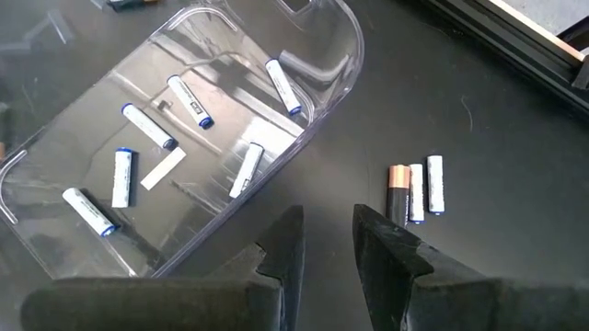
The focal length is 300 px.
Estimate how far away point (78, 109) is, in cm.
23.3
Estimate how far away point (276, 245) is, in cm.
7.3
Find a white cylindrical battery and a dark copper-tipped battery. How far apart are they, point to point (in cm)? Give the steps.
White cylindrical battery: at (177, 84), depth ≈ 22.6 cm
Dark copper-tipped battery: at (399, 171), depth ≈ 21.3 cm
Offset in the image plane ≈ 17.6 cm
Depth offset = 22.6 - 21.3 = 1.3 cm
Straight-line distance = sqrt(offset in the image plane^2 + depth offset^2) = sqrt(17.6^2 + 1.3^2) = 17.6 cm
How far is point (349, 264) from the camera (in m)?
0.218
